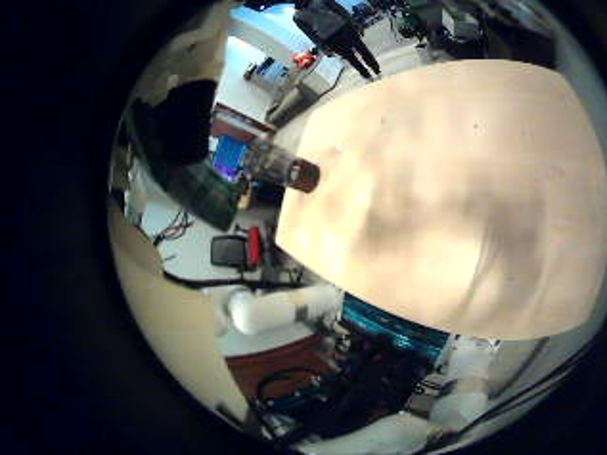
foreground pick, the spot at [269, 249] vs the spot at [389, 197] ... The spot at [389, 197]
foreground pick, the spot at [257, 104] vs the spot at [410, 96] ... The spot at [410, 96]
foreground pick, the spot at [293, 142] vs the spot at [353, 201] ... The spot at [353, 201]
